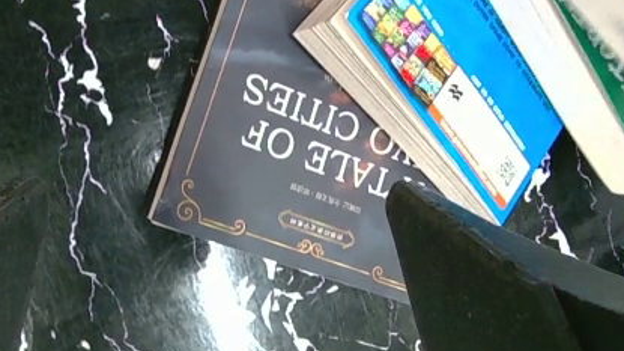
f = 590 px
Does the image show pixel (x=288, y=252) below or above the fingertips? Pixel (x=288, y=252) appears below the fingertips in the image.
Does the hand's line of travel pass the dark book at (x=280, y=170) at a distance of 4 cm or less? No.
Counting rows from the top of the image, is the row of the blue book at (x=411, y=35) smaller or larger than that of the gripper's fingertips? The row number is smaller for the blue book at (x=411, y=35).
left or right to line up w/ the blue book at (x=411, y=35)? Right, judging by the image.
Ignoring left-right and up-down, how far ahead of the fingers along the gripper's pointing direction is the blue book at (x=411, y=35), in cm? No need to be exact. Roughly 11 cm.
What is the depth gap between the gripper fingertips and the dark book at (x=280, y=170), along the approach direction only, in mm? Looks like 74 mm.
